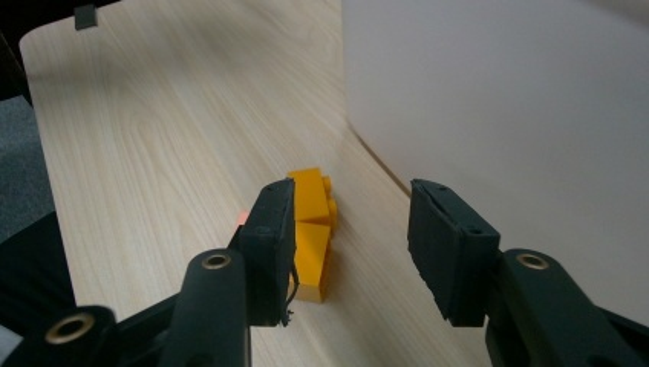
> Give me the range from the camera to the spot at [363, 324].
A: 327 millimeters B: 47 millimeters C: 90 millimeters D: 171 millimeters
D
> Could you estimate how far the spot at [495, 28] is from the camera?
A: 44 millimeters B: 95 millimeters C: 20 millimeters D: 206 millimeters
B
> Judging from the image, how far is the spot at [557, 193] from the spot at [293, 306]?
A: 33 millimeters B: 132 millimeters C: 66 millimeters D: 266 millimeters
B
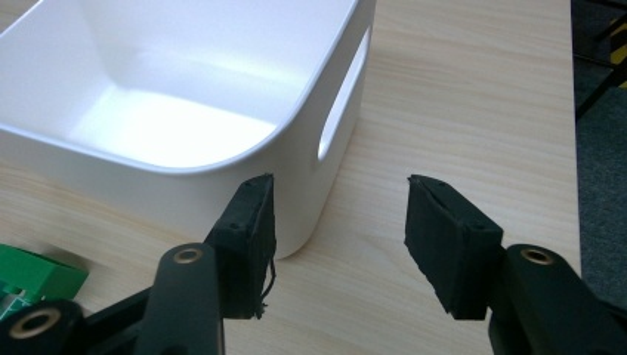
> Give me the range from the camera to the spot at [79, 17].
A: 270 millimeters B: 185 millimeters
A
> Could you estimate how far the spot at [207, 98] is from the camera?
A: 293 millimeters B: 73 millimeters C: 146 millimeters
A
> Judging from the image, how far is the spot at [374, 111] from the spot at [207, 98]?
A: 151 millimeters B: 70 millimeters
A
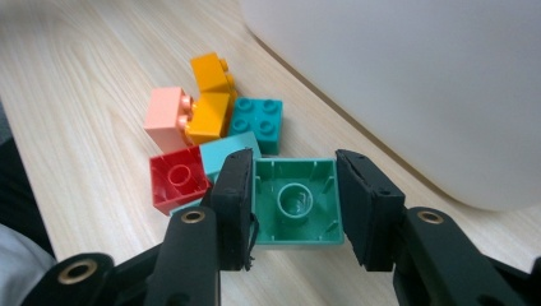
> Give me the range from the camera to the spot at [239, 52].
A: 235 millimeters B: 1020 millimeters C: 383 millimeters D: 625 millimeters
A
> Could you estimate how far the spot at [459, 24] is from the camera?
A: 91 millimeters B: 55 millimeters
A
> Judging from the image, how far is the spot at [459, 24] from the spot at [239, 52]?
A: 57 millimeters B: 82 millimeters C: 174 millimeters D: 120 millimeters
C
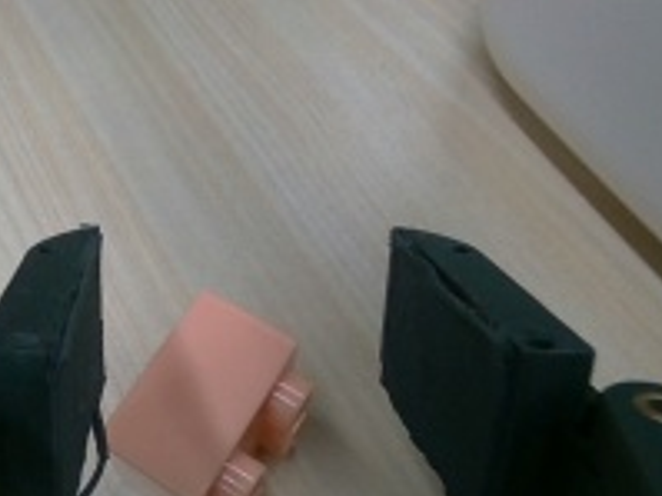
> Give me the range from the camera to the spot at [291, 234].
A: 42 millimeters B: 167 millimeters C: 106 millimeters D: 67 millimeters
B
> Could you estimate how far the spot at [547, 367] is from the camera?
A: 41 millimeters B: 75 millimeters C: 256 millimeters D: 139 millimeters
B
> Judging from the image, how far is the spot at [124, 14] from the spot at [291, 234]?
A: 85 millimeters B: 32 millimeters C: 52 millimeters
A
